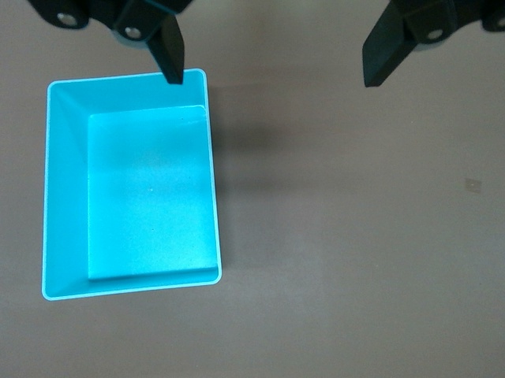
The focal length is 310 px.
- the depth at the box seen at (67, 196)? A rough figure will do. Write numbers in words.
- Four hundred seventy millimetres
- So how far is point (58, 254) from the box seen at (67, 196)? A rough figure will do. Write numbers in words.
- Eighty-nine millimetres
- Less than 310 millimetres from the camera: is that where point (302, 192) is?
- No
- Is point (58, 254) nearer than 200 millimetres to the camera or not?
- No
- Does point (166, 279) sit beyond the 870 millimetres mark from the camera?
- No
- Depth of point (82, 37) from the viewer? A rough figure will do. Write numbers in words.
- Five hundred eighty-two millimetres
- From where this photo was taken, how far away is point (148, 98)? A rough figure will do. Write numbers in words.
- Five hundred twenty-four millimetres
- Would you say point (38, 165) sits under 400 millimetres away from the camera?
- No
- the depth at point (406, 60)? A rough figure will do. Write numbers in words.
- Five hundred eighty-two millimetres
